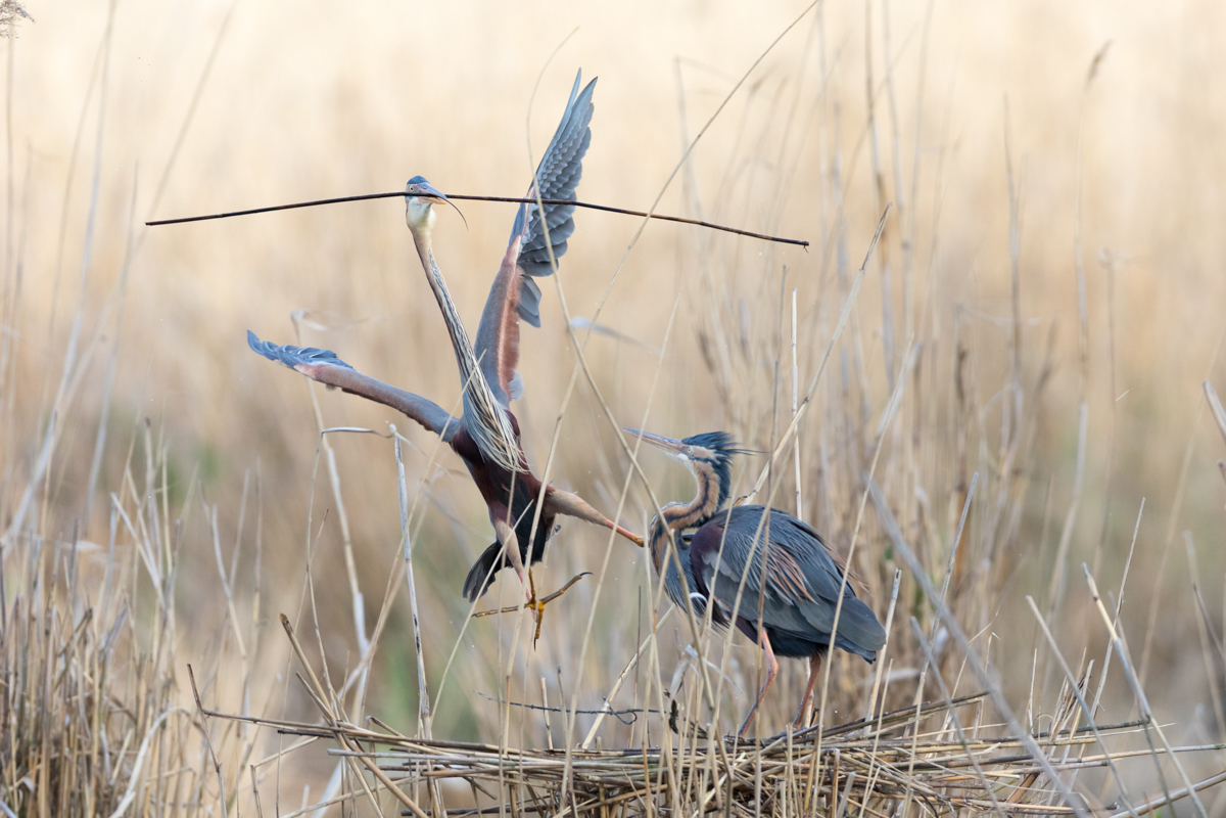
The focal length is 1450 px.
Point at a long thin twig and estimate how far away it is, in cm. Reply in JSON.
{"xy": [503, 200], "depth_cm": 230.6}
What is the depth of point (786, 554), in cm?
277.8
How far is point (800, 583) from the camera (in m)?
2.766
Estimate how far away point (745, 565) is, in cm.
264.8
